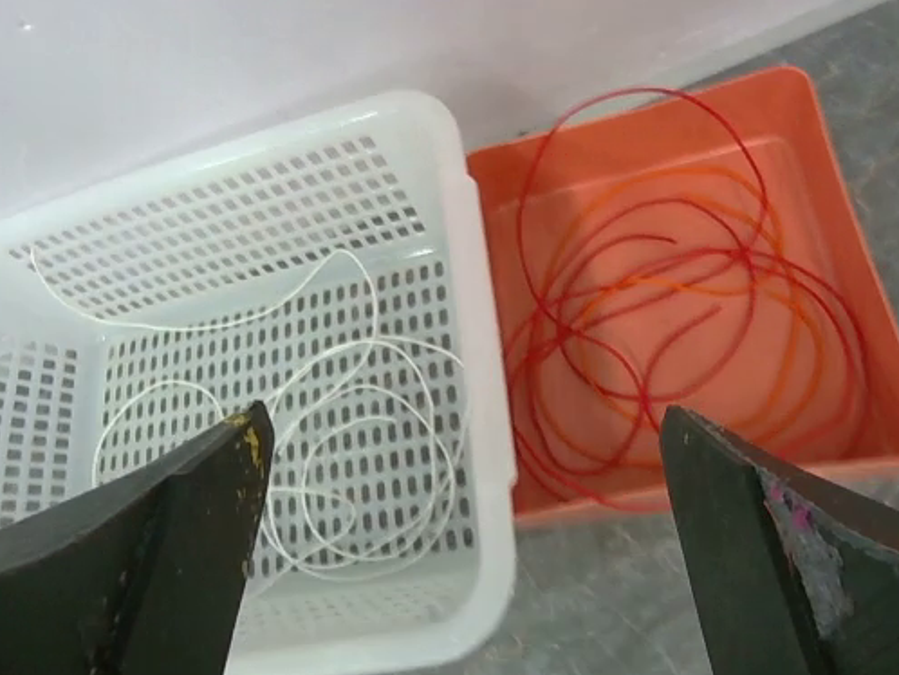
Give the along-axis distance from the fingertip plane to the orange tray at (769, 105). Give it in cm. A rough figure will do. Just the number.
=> 24
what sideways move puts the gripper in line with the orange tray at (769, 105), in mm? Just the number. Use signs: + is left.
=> -156
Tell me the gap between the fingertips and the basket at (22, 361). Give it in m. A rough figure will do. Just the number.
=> 0.42
